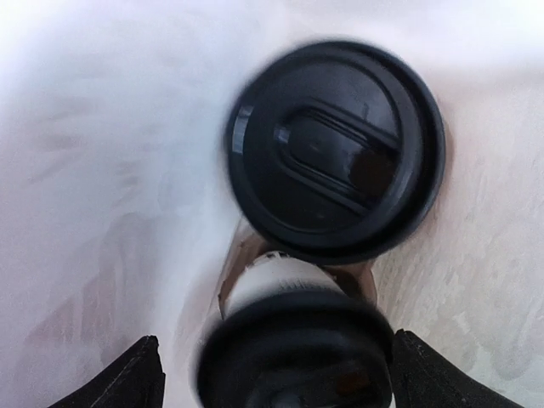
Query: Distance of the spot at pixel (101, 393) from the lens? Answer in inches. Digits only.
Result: 2
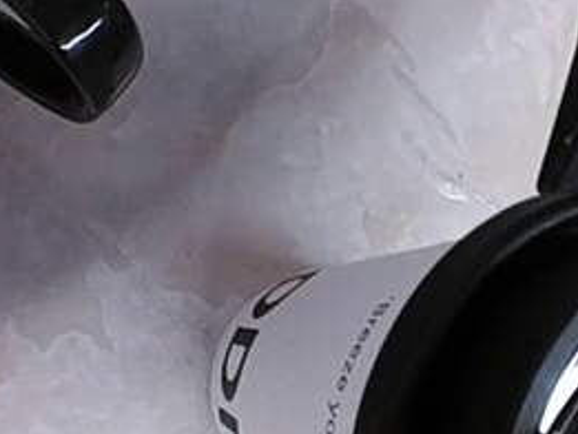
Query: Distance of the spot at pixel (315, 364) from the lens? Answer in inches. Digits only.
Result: 5
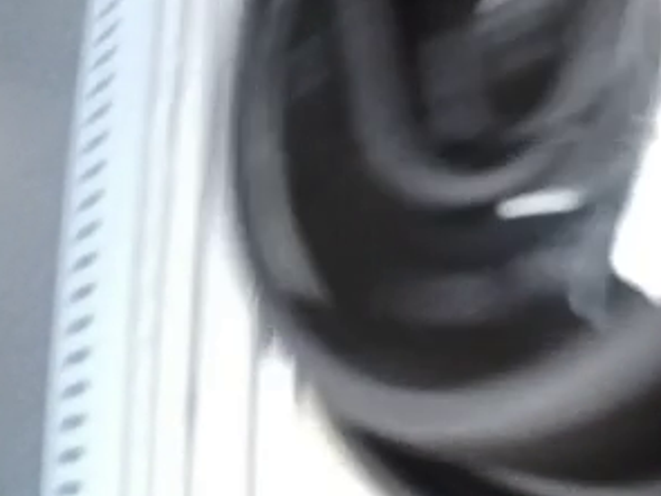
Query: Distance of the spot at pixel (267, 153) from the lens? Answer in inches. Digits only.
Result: 4
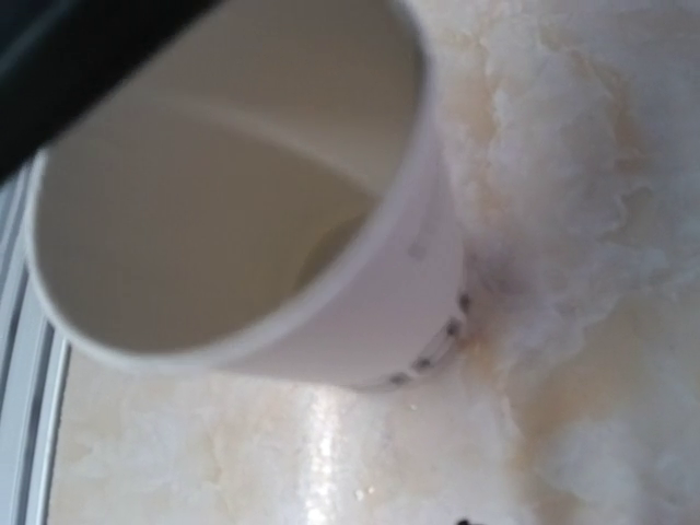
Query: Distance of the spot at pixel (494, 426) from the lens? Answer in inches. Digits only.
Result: 6
